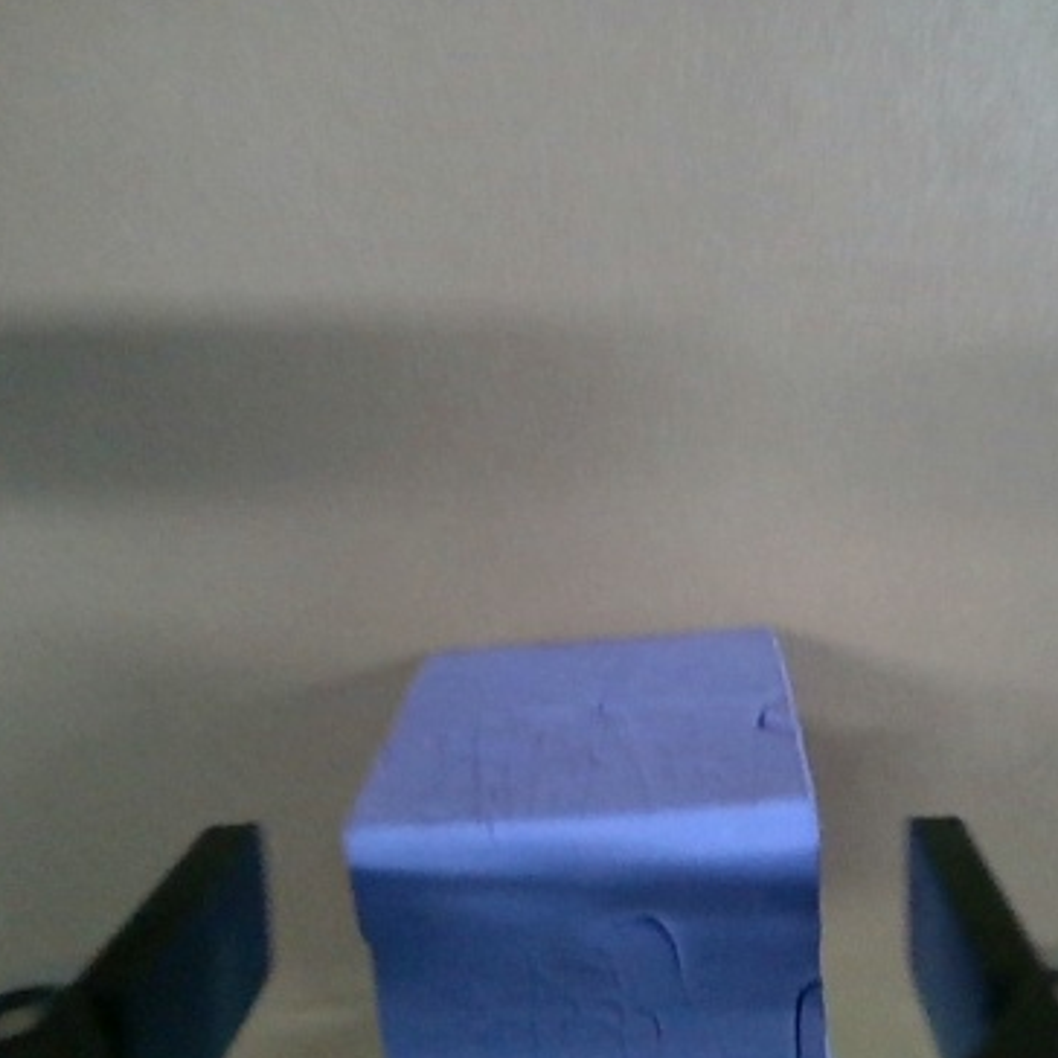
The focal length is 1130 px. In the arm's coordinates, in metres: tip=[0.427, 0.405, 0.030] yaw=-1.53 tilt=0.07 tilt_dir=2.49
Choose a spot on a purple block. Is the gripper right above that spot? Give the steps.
Purple block: pixel (582, 832)
Going straight down, the gripper lands at: (589, 838)
Gap right in the picture ≈ 0.004 m
Gap up in the picture ≈ 0.021 m
Picture right, in the arm's axes = (cos(yaw), sin(yaw)) = (cos(-1.53), sin(-1.53)) = (0.041, -0.999)
Picture up, in the arm's axes = (-sin(yaw), cos(yaw)) = (0.999, 0.041)
Move = gap right · picture right + gap up · picture up = 0.004 · (0.041, -0.999) + 0.021 · (0.999, 0.041) = (0.021, -0.003) m
Goal = tip + move = (0.427, 0.405) + (0.021, -0.003) = (0.448, 0.402) m
Length of the move = √(0.021² + (-0.003)²) = 0.021 m
Lined up (within 0.02 m)? 0.021 ≥ 0.02, so no
